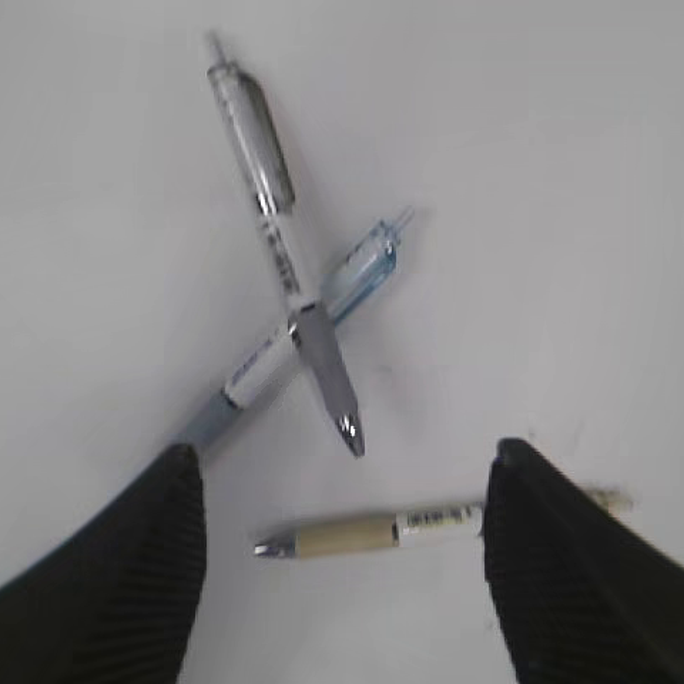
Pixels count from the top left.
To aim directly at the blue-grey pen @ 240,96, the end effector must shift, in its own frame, up.
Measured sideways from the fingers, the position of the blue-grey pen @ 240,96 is 3.1cm left.
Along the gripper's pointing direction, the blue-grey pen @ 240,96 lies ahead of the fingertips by 14.6cm.
